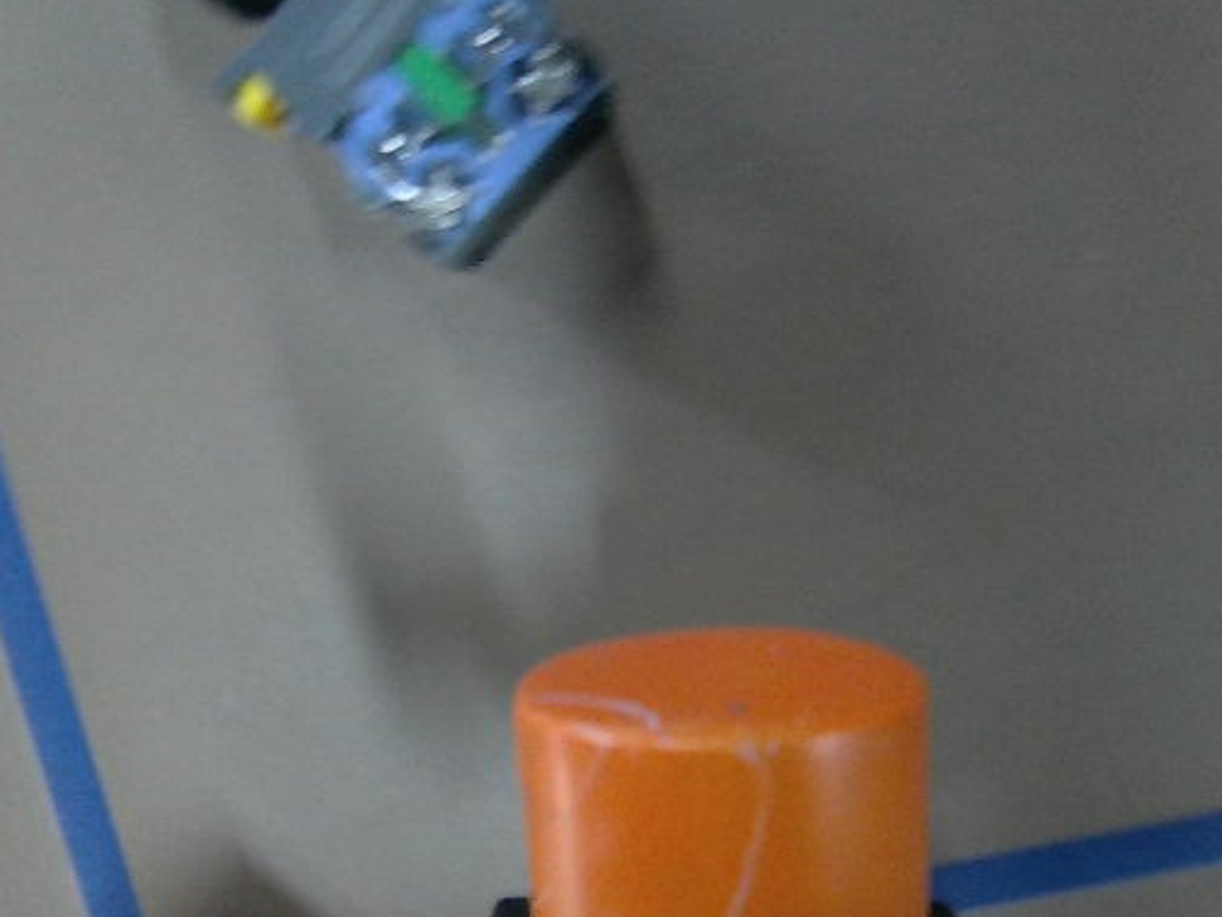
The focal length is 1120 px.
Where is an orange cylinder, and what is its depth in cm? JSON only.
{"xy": [722, 777], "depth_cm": 11.3}
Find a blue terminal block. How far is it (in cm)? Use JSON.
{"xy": [453, 105], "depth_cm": 15.1}
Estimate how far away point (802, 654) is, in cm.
14.2
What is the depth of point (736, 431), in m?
0.186
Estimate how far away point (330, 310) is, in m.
0.185
